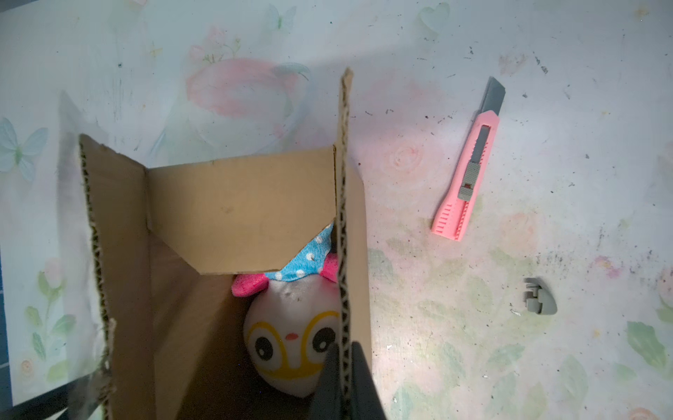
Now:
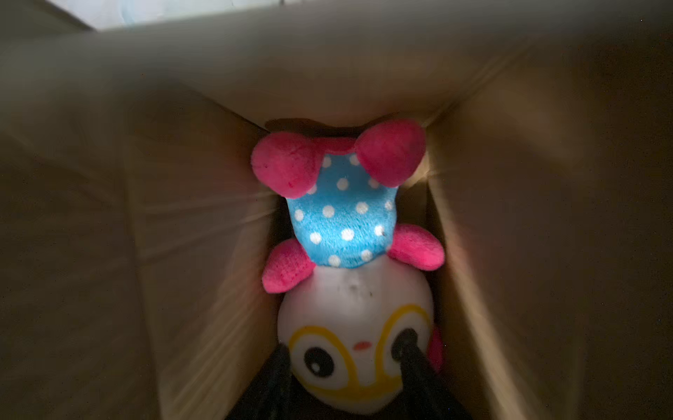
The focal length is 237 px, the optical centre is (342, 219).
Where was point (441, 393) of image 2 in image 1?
on the gripper
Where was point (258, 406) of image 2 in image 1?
on the gripper
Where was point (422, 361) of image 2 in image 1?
on the gripper
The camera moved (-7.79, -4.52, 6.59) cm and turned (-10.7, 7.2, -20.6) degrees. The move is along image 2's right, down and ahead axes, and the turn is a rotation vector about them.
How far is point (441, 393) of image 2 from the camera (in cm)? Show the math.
Same point in image 1: it moves with the camera, so can't triangulate
Depth ~ 6.8 cm
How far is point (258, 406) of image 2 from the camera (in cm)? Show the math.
Same point in image 1: it moves with the camera, so can't triangulate
Depth ~ 6.5 cm
